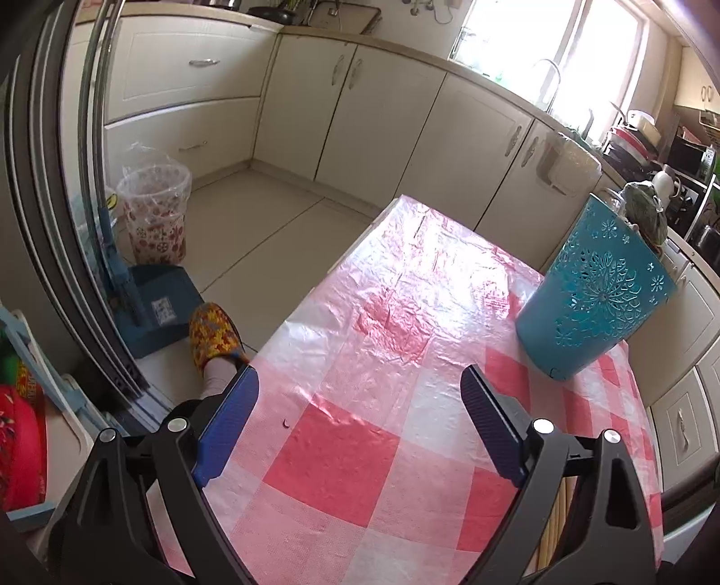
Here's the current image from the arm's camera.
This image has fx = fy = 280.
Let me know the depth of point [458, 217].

Approximately 42 in

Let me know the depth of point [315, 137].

Approximately 42 in

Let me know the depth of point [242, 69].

Approximately 30 in

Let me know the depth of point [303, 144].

Approximately 43 in

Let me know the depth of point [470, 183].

Approximately 38 in

